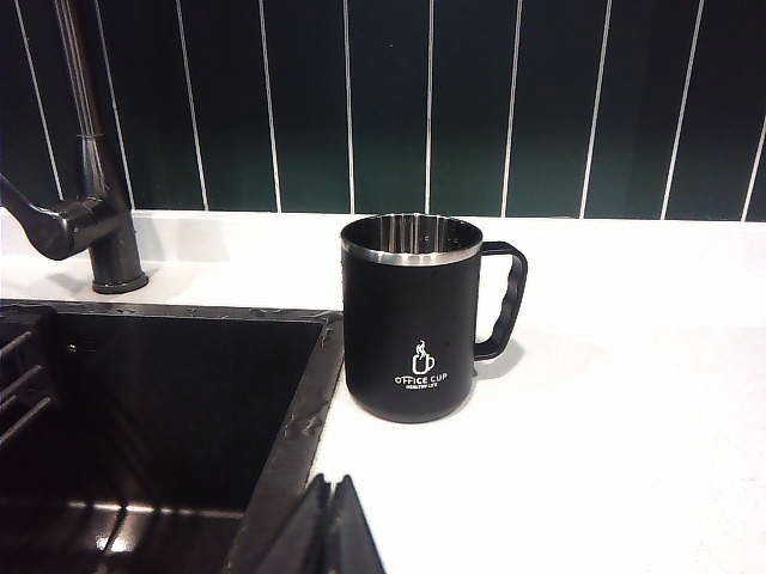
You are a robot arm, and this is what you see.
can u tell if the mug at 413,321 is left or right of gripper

Hmm, right.

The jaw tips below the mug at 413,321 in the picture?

Yes.

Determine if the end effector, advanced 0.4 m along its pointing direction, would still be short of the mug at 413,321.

No.

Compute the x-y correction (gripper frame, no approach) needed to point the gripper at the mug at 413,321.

It's 0.018 m right and 0.091 m down.

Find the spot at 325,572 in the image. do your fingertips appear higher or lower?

In the image, the fingertips appear higher than the spot at 325,572.

